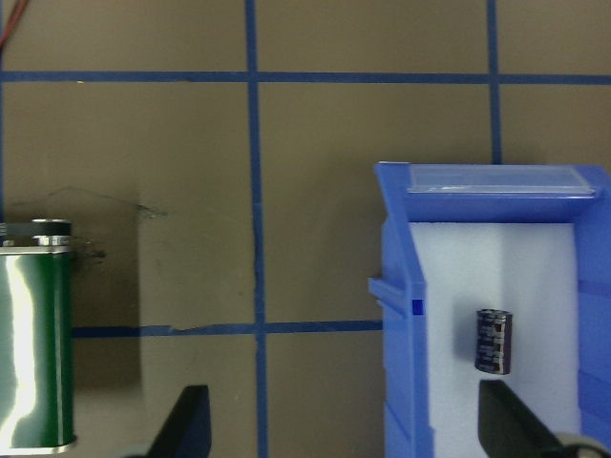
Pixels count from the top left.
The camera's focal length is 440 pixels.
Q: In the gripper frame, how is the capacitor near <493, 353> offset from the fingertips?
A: Right by 6.1 in / down by 3.0 in / forward by 9.1 in
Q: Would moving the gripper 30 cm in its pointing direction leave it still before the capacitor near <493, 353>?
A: No
